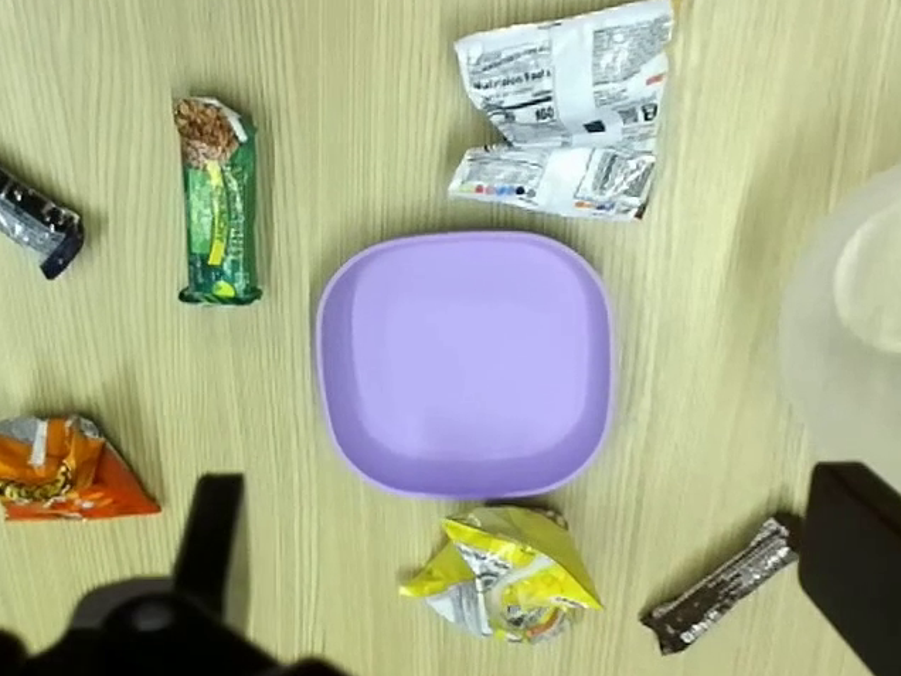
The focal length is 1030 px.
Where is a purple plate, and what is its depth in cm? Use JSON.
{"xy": [463, 476], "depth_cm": 70.1}
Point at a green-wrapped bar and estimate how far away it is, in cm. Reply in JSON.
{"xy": [220, 213], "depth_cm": 62.9}
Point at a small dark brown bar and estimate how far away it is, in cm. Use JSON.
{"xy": [723, 583], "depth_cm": 70.7}
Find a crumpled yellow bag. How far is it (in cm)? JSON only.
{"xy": [505, 574], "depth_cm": 65.8}
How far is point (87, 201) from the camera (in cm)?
66.2
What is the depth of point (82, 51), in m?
0.62
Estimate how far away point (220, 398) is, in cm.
71.4
